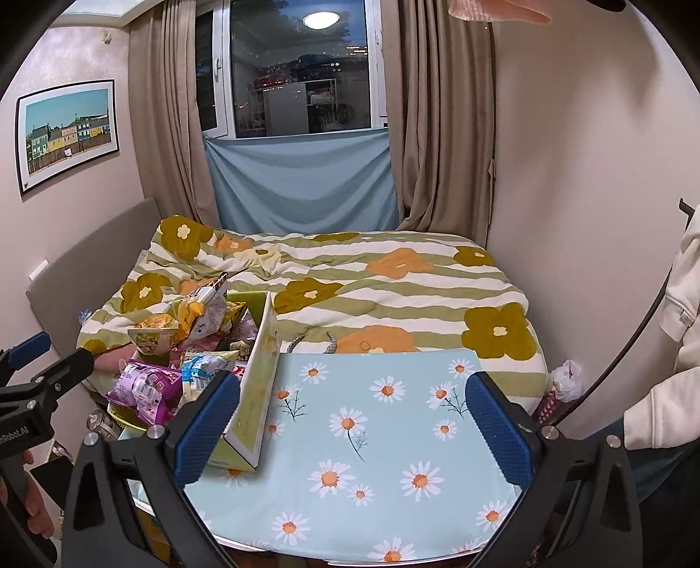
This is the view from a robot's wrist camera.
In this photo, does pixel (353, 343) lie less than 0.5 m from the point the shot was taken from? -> no
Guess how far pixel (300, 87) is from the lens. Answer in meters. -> 1.291 m
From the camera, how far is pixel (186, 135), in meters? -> 1.157 m
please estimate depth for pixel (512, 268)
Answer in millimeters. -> 1212 mm
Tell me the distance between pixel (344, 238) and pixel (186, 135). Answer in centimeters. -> 116.9 cm
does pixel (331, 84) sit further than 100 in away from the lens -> no
